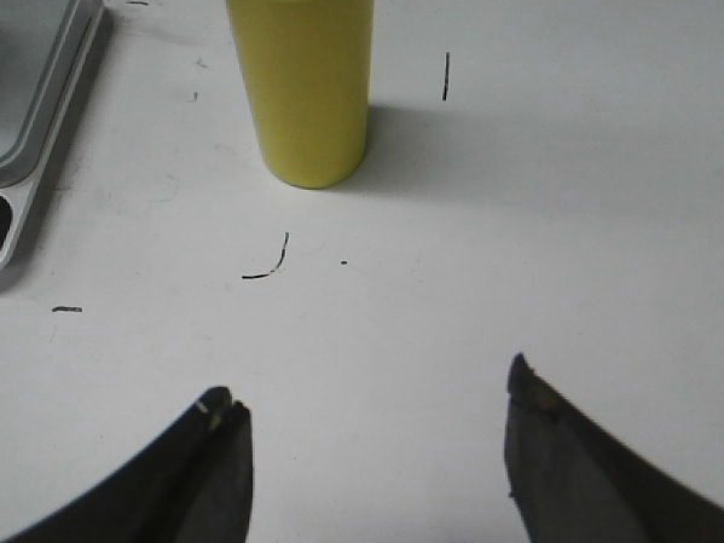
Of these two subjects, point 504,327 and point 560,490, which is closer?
point 560,490

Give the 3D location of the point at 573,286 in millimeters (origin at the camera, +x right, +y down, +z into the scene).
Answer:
(117, 8, 332)

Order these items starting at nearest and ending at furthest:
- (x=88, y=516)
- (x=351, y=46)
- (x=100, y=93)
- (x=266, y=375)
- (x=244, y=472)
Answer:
(x=88, y=516), (x=244, y=472), (x=351, y=46), (x=266, y=375), (x=100, y=93)

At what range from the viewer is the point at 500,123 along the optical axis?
1.218 ft

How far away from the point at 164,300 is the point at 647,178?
289mm

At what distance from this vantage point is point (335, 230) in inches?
13.39

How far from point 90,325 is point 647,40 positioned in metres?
0.390

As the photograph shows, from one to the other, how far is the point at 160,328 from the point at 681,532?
11.30 inches

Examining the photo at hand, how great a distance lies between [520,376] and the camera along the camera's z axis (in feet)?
0.352

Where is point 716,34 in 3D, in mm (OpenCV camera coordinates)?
(240, -161, 404)

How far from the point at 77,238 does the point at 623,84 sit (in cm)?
34.6

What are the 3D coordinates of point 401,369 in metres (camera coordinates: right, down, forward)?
(0.021, 0.051, 0.311)

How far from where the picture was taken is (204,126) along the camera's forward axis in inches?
14.29

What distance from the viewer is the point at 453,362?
1.029ft

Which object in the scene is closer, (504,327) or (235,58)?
(504,327)

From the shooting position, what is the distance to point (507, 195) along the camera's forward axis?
35.2cm

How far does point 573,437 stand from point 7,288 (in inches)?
12.55

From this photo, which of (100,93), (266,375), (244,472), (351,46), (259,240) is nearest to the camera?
(244,472)

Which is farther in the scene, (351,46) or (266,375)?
(266,375)

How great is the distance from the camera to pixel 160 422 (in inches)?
11.72

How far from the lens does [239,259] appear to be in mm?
332

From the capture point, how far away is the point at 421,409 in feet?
0.998

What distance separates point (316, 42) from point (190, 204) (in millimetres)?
140
